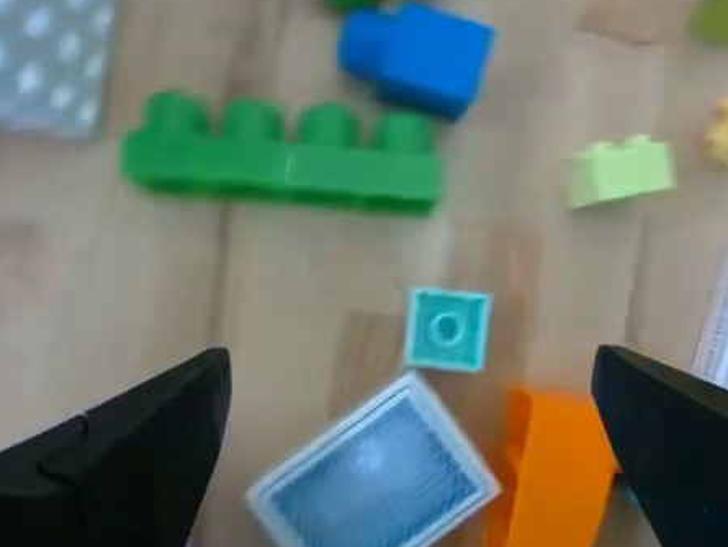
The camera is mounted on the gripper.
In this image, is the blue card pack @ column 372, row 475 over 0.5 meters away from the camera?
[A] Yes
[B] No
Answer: [B] No
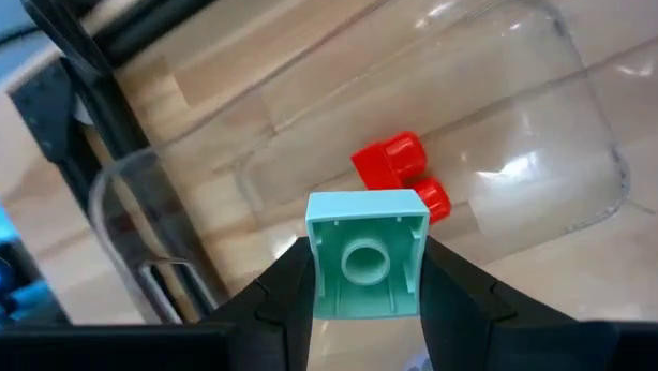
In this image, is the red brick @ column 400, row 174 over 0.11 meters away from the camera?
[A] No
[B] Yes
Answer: [B] Yes
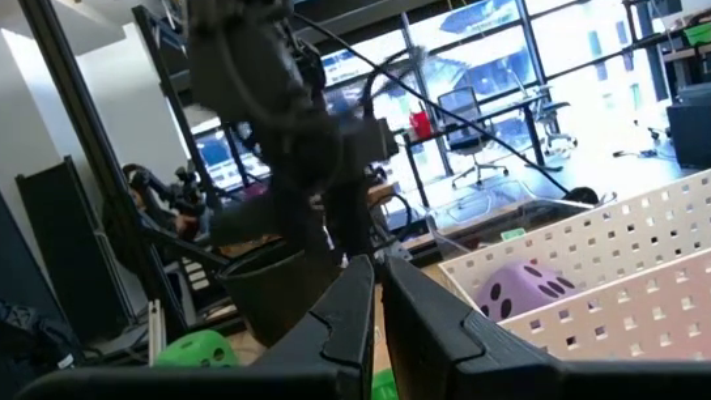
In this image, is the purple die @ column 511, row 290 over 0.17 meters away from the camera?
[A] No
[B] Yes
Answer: [B] Yes
